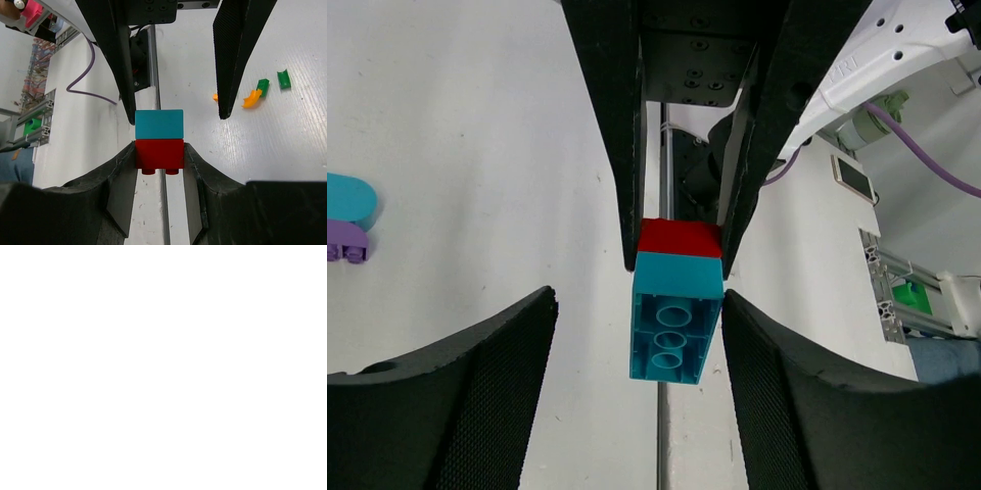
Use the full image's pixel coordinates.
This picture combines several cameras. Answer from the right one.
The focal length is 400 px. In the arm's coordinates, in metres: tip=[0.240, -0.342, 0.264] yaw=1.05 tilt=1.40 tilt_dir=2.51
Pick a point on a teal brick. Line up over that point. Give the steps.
Teal brick: pixel (674, 327)
Spot straight below the gripper: (636, 294)
Offset right in the image: about 0.015 m
Offset up in the image: about -0.011 m
Image right, in the arm's axes = (cos(yaw), sin(yaw)) = (cos(1.05), sin(1.05)) = (0.498, 0.867)
Image up, in the arm's axes = (-sin(yaw), cos(yaw)) = (-0.867, 0.498)
Move = offset right * image right + offset up * image up = 0.015 * (0.498, 0.867) + (-0.011) * (-0.867, 0.498) = (0.017, 0.008) m
New position = tip + move = (0.240, -0.342) + (0.017, 0.008) = (0.257, -0.334) m
Length of the move = sqrt(0.017^2 + 0.008^2) = 0.019 m
Lined up already (within 0.02 m)? 0.019 < 0.02, so yes
